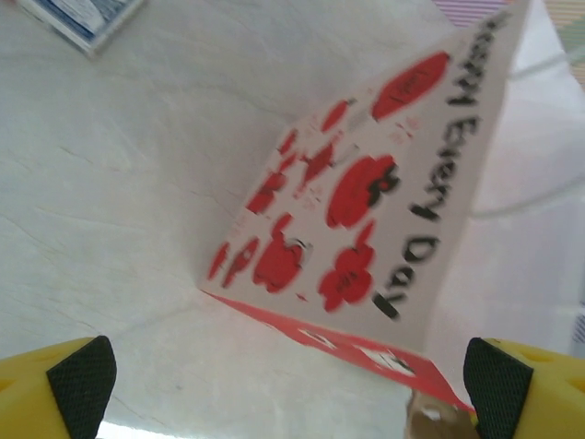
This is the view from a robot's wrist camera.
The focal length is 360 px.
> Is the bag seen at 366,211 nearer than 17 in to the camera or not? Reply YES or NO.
YES.
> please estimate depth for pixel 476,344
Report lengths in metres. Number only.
0.090
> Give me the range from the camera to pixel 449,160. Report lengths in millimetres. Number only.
177
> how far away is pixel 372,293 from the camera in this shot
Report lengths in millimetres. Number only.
166
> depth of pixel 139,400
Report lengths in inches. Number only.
12.5
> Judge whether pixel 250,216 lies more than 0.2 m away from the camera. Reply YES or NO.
YES.
